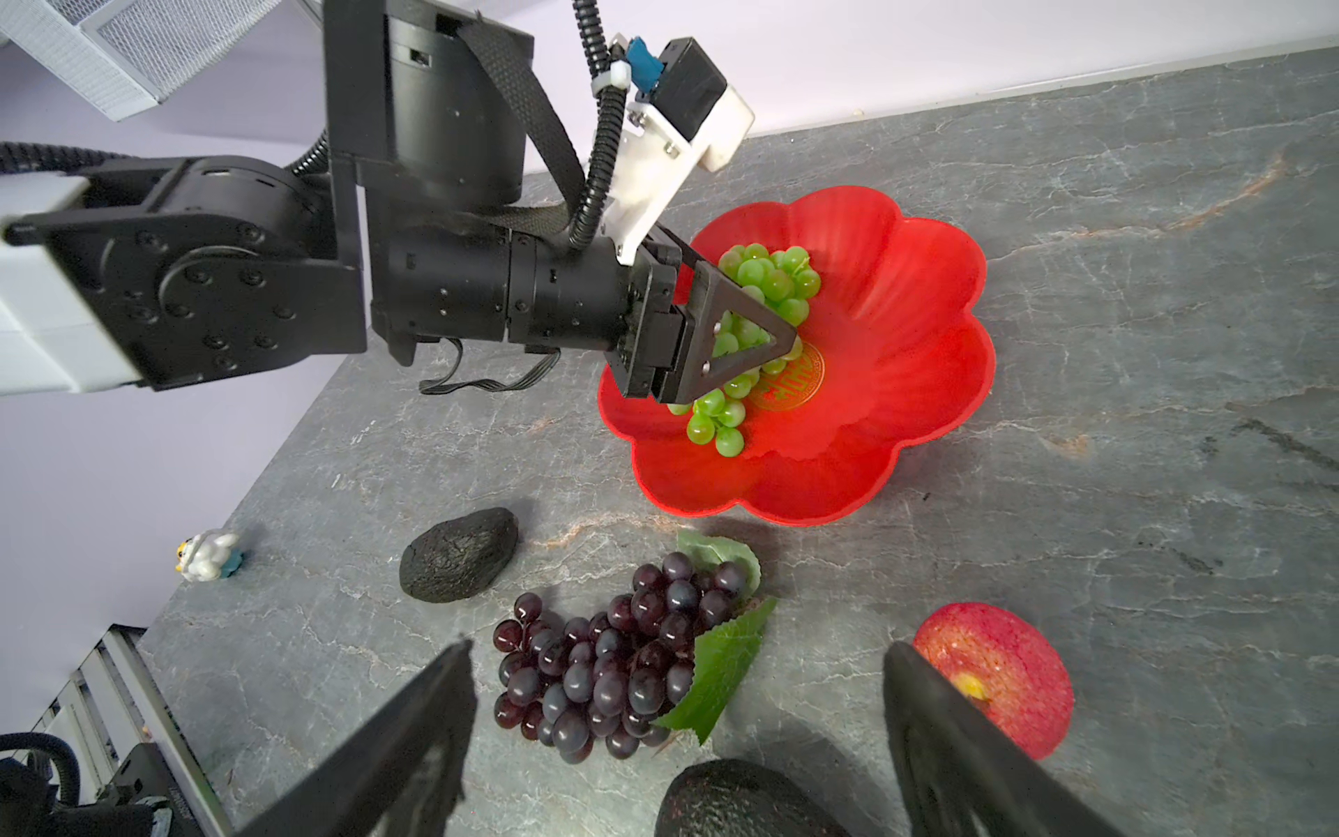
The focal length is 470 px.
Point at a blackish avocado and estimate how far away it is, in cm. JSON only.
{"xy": [457, 556], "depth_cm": 33.3}
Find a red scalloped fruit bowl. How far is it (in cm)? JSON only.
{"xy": [890, 379], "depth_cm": 30.4}
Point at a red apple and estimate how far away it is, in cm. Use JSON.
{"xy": [992, 655], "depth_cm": 18.3}
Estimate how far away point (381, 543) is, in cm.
43.8
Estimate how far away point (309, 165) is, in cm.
19.0
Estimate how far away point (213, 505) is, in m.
0.59
